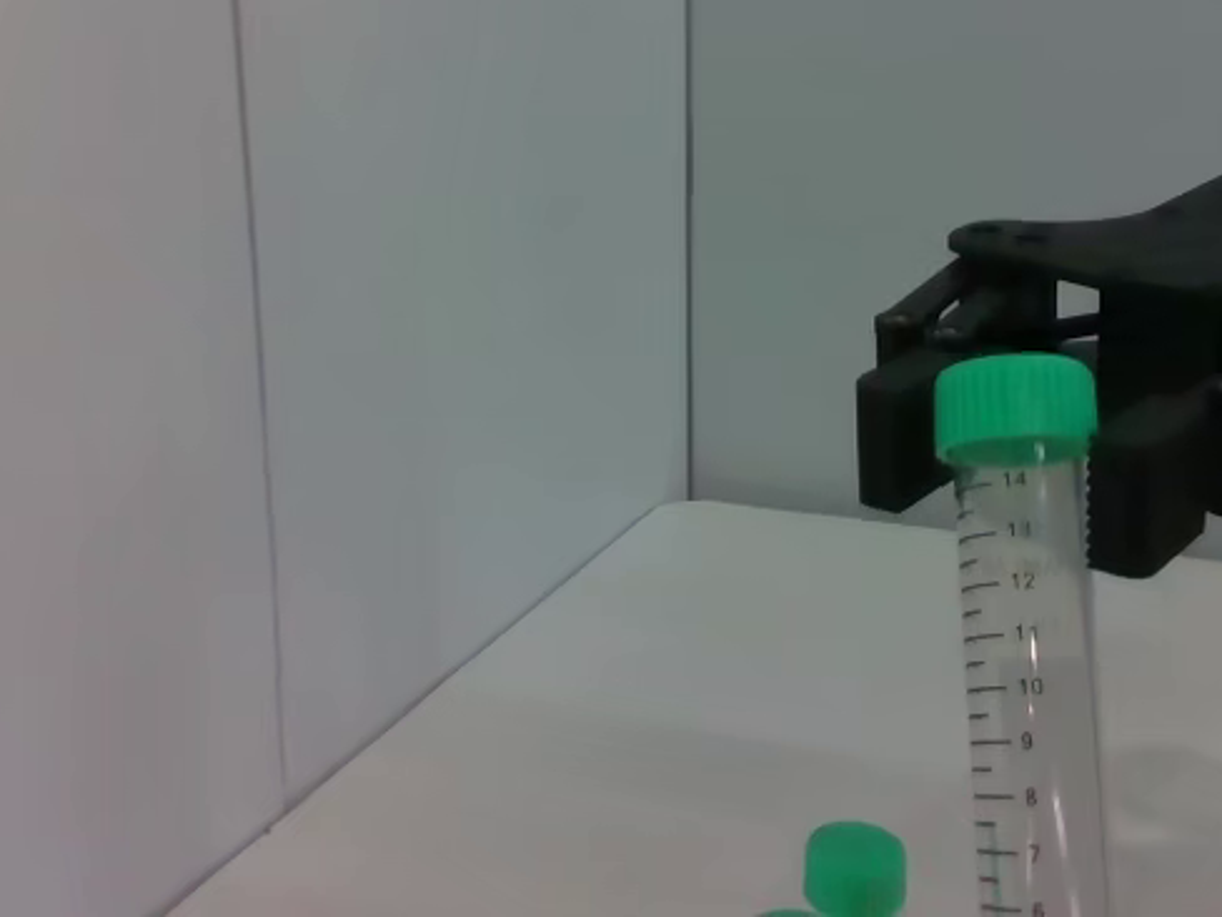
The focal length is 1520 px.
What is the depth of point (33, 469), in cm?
41.4
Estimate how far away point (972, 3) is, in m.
0.75
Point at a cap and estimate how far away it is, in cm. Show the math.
Pixel: (855, 860)
Endpoints: (805, 869), (905, 869)
Size in the image = 905 - 805 = 100 px
True size ≈ 1.9 cm
Distance from the camera = focal length × true size / size in the image = 1520 × 1.9 / 100 = 28.9 cm
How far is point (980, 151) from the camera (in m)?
0.77
